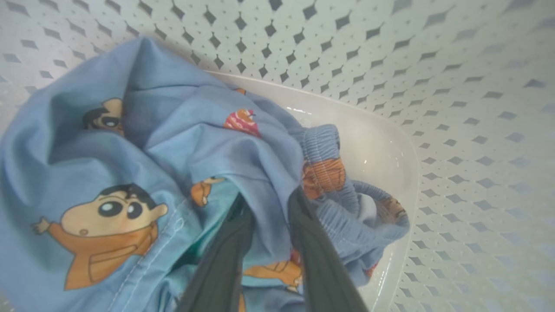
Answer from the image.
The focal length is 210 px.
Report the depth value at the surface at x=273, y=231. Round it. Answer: 0.08 meters
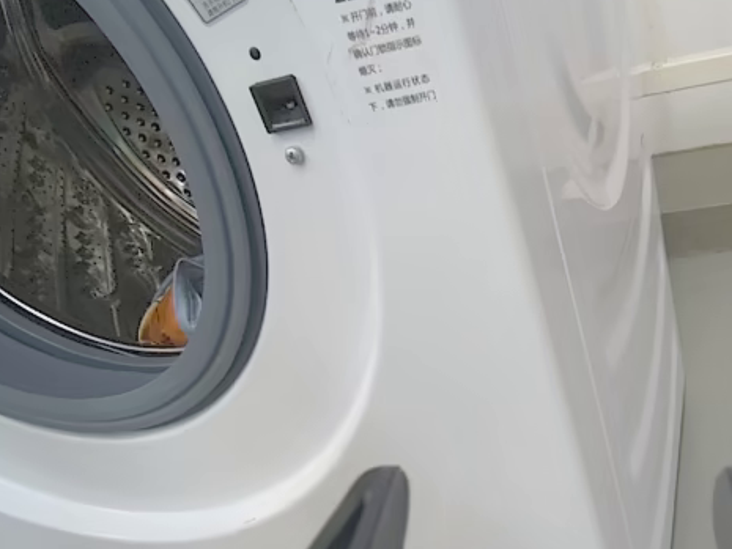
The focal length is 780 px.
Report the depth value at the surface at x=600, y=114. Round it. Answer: 0.48 meters
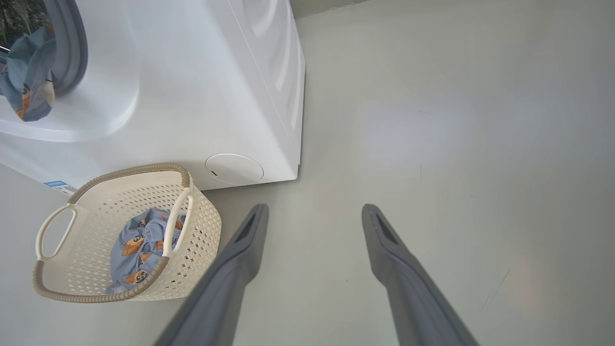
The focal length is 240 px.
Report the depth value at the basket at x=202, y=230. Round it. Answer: 0.41 meters
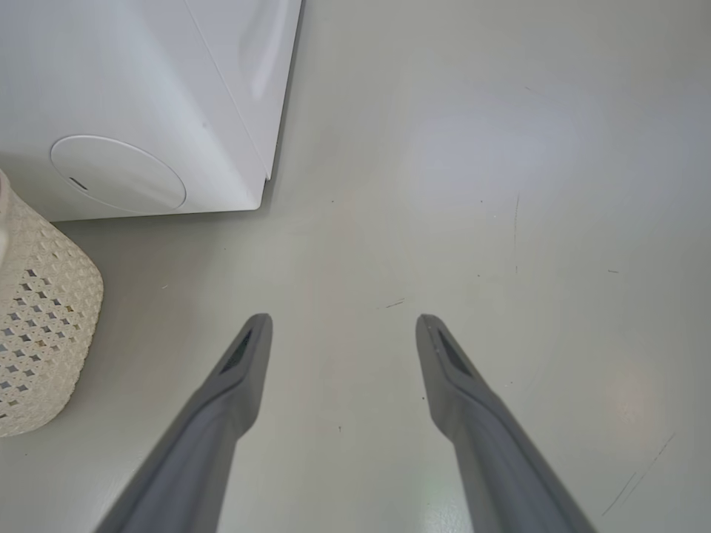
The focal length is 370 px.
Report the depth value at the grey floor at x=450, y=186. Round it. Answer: 0.36 meters
